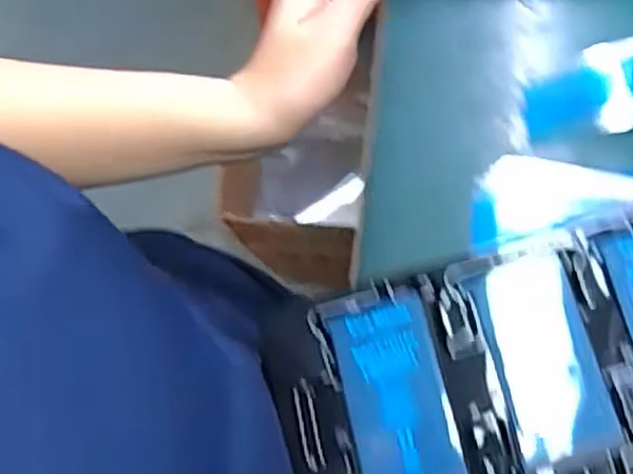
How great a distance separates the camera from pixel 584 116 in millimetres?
553

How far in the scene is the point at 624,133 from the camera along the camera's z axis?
1.791 ft

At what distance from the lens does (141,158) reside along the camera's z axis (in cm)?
41.7

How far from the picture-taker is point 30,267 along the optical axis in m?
0.221

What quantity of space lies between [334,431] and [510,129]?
0.342 metres

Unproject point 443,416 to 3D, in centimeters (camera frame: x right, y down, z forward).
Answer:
(5.6, 7.6, 32.7)

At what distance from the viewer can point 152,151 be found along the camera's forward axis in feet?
1.354

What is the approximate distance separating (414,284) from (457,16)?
0.394 metres

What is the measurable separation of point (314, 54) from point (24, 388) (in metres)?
0.234

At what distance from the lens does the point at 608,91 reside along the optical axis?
1.801ft

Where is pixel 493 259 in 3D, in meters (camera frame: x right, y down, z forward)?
(0.080, 0.010, 0.334)

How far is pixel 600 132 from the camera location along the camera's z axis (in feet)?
1.793

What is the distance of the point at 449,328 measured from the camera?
1.084 ft

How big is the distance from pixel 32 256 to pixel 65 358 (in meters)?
0.030

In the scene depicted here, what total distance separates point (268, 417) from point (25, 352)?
0.098 m

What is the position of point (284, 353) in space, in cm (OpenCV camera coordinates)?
(-1.2, 4.9, 33.6)

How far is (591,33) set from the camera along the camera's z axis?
1.885ft

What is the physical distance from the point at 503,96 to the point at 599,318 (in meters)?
0.331
